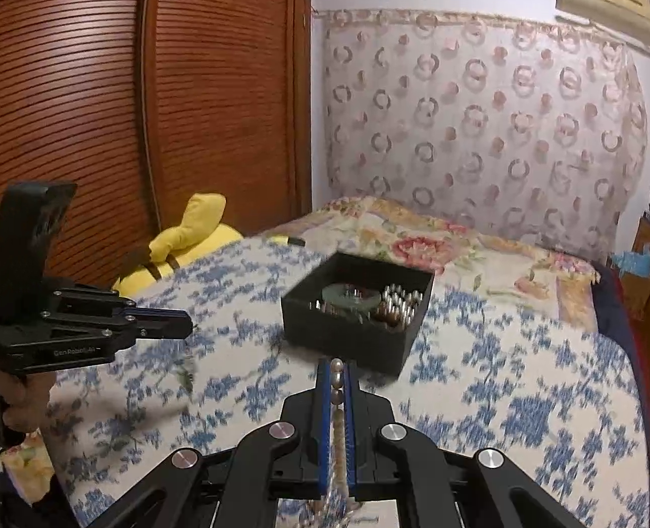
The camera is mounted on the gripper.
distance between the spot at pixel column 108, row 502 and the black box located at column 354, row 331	268 millimeters
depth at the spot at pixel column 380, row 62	1833 millimeters
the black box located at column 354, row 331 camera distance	273 millimeters
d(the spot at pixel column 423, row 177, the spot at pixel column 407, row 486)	2197 millimeters
